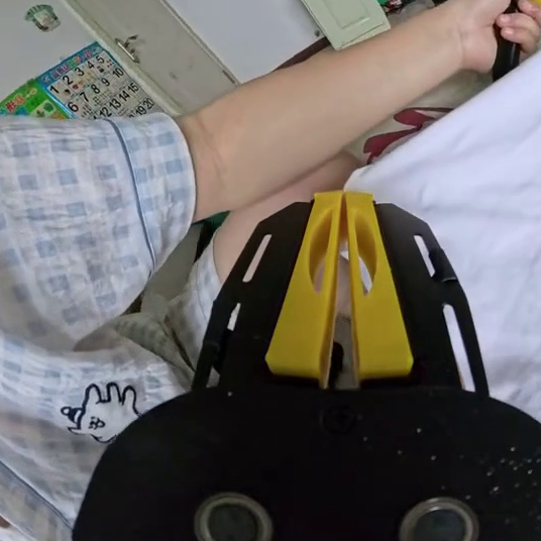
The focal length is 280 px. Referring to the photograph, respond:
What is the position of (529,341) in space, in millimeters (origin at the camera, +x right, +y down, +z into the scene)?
(146, 52, 123)

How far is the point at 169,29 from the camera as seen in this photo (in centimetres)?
171.9

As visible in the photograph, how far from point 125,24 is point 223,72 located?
1089 millimetres

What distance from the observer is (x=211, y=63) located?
83.29 inches

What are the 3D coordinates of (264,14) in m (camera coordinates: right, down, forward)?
(-0.171, -2.086, 1.777)

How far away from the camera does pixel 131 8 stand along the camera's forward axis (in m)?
1.385

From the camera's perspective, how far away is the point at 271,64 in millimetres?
2203

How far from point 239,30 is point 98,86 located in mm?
1508

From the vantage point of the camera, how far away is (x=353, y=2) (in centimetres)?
120.5

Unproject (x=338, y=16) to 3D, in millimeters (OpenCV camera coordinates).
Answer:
(358, -1598, 1306)

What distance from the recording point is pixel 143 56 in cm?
146.4

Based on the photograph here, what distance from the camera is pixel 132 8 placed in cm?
139.6

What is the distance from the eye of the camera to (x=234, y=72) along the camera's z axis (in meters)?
2.303

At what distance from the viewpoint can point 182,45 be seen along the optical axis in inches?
71.76

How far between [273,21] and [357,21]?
91.0cm
